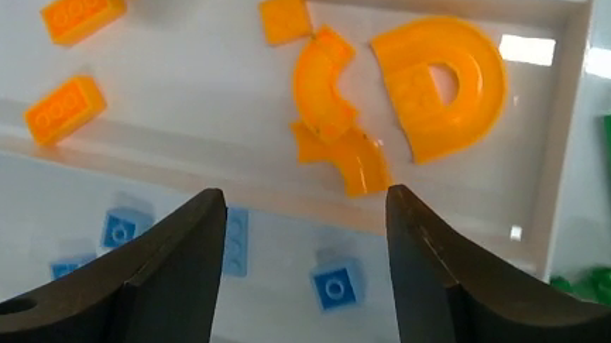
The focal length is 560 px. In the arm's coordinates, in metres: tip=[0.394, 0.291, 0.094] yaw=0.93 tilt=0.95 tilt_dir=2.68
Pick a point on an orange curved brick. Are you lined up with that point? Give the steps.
Orange curved brick: at (439, 129)
Where the gripper would land if it went straight down: (347, 187)
Offset right in the picture ≈ 0.034 m
Offset up in the picture ≈ 0.020 m
Picture right, in the arm's axes = (cos(yaw), sin(yaw)) = (cos(0.93), sin(0.93)) = (0.598, 0.802)
Picture up, in the arm's axes = (-sin(yaw), cos(yaw)) = (-0.802, 0.598)
Move = offset right × picture right + offset up × picture up = 0.034 × (0.598, 0.802) + 0.020 × (-0.802, 0.598) = (0.004, 0.039) m
New position = tip + move = (0.394, 0.291) + (0.004, 0.039) = (0.398, 0.330) m
Distance to move = √(0.004² + 0.039²) = 0.039 m
Lined up (within 0.02 m)? 0.039 ≥ 0.02, so no
